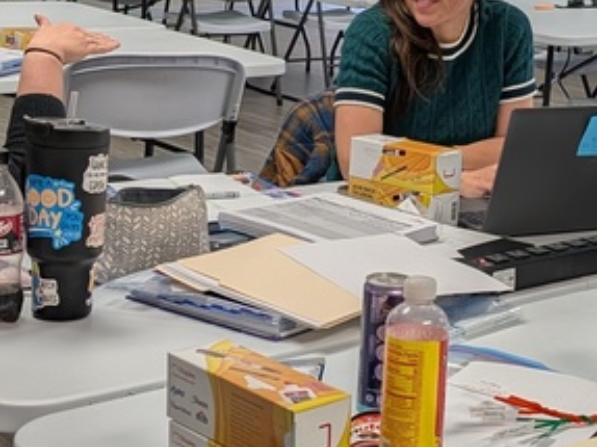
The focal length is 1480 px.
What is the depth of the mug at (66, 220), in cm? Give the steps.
Edges: (68, 118), (63, 321)
True span ≈ 26.9 cm
Apparent span = √((68 - 63)² + (321 - 118)²) = 203 px
Depth = focal length · true span / apparent span = 1480 · 26.9 / 203 = 196.1 cm
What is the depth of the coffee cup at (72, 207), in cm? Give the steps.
Edges: (68, 118), (62, 321)
True span ≈ 26.9 cm
Apparent span = √((68 - 62)² + (321 - 118)²) = 203 px
Depth = focal length · true span / apparent span = 1480 · 26.9 / 203 = 196.1 cm
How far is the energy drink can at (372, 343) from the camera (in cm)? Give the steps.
Edges: (386, 272), (364, 413)
True span ≈ 16.3 cm
Apparent span = √((386 - 364)² + (413 - 272)²) = 143 px
Depth = focal length · true span / apparent span = 1480 · 16.3 / 143 = 168.7 cm
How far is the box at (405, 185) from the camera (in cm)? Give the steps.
Edges: (348, 167), (461, 189)
True span ≈ 19.7 cm
Apparent span = √((461 - 348)² + (189 - 167)²) = 115 px
Depth = focal length · true span / apparent span = 1480 · 19.7 / 115 = 253.5 cm
